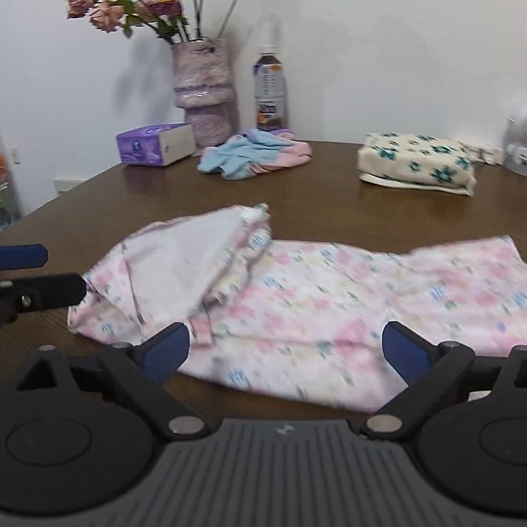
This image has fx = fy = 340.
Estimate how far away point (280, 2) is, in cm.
59.6
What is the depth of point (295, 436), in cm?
5.4
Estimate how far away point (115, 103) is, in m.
0.884
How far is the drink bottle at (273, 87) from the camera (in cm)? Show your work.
True size: about 6.5 cm
Edge pixels: (254, 89), (286, 87)
Apparent size = sqrt((286 - 254)^2 + (89 - 87)^2) = 32 px
Distance from the camera = focal length * true size / apparent size = 340 * 6.5 / 32 = 69.1 cm
